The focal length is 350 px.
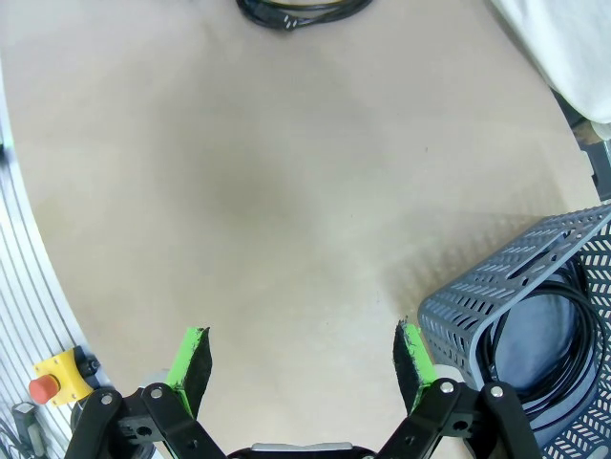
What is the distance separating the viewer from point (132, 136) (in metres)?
0.30

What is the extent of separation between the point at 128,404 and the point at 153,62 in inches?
13.06

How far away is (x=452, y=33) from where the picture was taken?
0.31m

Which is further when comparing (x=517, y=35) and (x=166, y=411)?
(x=517, y=35)

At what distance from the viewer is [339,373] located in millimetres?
306

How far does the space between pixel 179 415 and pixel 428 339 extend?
0.856 ft

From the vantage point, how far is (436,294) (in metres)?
0.30

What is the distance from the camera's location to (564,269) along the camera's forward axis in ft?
1.00

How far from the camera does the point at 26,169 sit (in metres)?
0.29

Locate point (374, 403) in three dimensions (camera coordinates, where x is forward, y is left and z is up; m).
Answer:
(0.307, -0.068, -0.162)

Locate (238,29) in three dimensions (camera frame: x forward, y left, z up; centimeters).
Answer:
(30.4, 6.8, 21.2)

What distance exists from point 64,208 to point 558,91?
57.8cm

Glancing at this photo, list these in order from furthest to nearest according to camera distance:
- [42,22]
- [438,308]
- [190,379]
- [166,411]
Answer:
[42,22], [438,308], [190,379], [166,411]

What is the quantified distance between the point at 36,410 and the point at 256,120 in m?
0.62

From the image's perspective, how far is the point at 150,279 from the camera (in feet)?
0.99

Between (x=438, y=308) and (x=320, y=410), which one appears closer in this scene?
(x=438, y=308)

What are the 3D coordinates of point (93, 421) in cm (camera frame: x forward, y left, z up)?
(7.1, 5.7, -4.9)

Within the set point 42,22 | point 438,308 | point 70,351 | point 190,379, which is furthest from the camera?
point 70,351

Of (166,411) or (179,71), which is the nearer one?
(166,411)

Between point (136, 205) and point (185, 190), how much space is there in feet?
0.17

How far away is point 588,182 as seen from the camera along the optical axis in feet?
1.04

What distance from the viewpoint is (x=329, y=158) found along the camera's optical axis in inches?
12.09

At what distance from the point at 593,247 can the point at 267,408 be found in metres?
0.37
